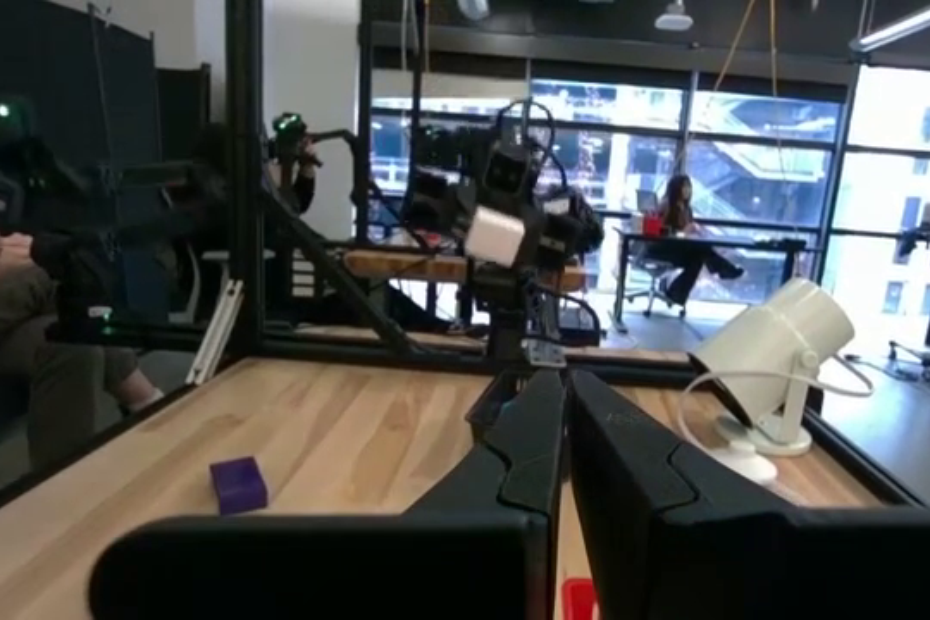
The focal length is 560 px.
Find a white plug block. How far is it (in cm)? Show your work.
Pixel: (495, 238)
Edges: (470, 229), (519, 246)
Size in pixels = √((519 - 470)² + (246 - 229)²) = 52 px
Physical size ≈ 5.1 cm
Distance from the camera = focal length · physical size / size in pixels = 560 · 5.1 / 52 = 54.9 cm
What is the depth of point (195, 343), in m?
0.788
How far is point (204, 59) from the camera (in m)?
3.408
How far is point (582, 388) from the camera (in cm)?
9.4
